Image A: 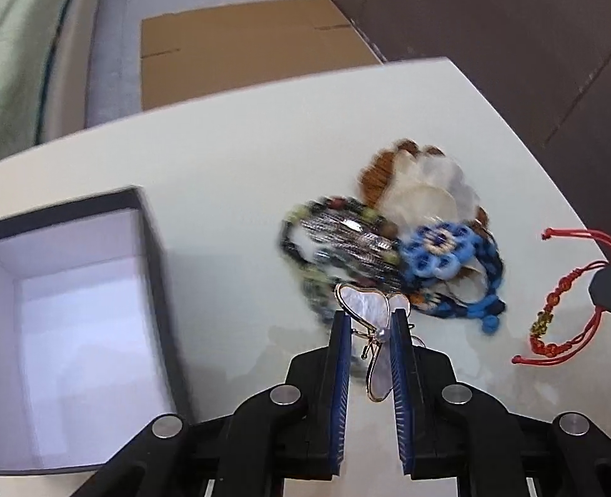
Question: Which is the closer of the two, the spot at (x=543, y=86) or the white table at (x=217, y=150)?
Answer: white table at (x=217, y=150)

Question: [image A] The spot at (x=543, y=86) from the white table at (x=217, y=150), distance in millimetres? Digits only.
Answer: 629

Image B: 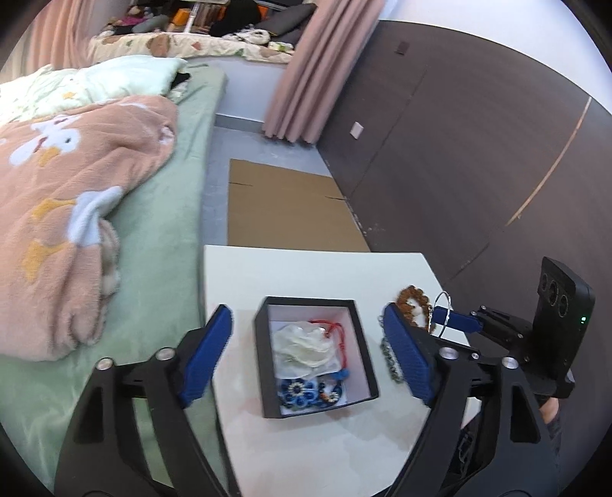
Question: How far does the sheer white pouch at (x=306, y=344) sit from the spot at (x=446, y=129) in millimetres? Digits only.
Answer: 974

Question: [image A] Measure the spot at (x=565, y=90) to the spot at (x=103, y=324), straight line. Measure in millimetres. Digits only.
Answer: 731

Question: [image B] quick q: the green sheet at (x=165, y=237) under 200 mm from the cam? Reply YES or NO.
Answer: NO.

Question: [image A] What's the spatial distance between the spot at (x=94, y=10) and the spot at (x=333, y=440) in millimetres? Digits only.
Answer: 1321

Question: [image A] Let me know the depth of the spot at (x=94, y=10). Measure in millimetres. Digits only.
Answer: 900

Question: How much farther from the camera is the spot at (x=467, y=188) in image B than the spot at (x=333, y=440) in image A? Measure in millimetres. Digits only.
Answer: 628

